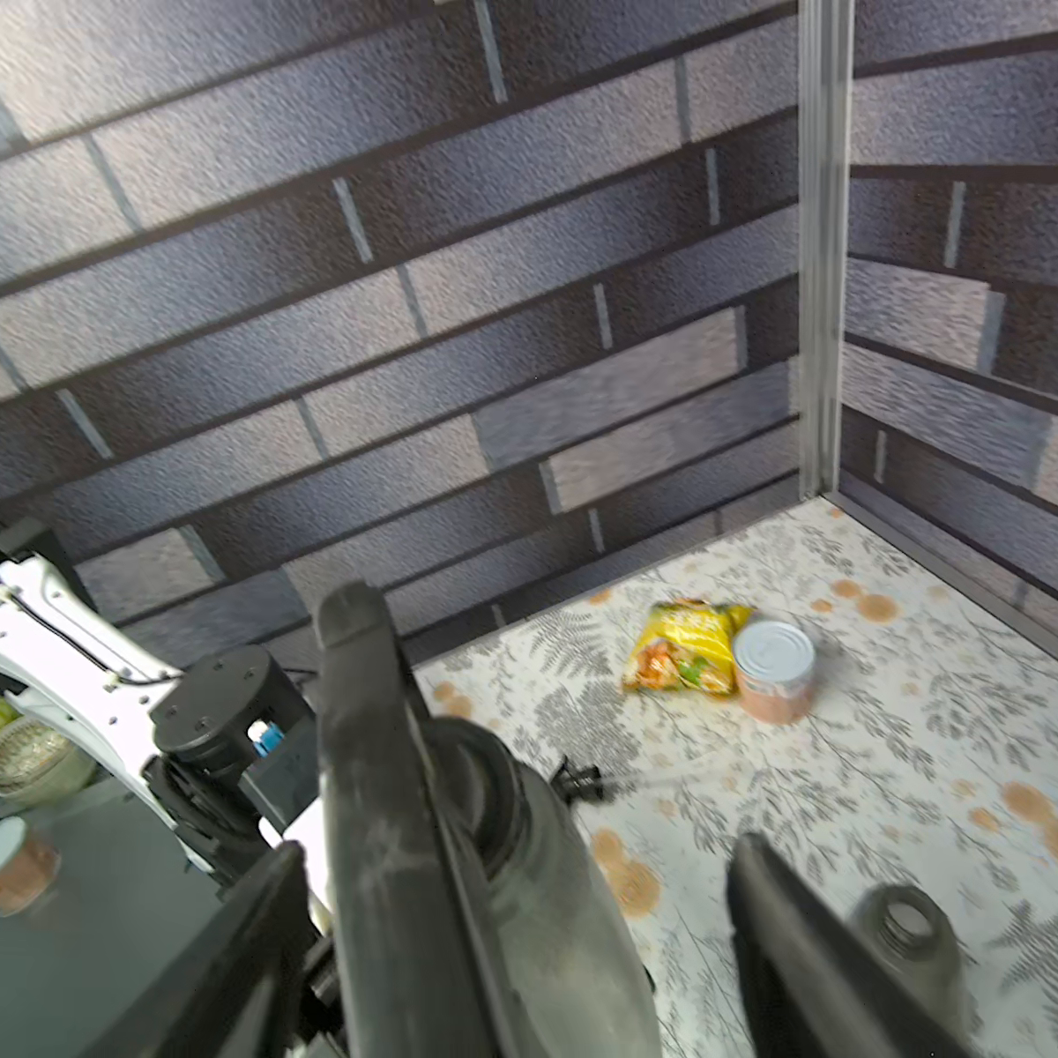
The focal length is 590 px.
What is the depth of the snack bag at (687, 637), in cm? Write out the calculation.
True size ≈ 9.5 cm
Opposite edges: (680, 688), (693, 599)
Apparent size = √((693 − 680)² + (688 − 599)²) = 90 px
Distance from the camera = focal length × true size ÷ apparent size = 590 × 9.5 ÷ 90 = 62.3 cm
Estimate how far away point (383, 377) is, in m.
0.657
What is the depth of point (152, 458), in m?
0.631
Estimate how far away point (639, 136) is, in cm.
61.3
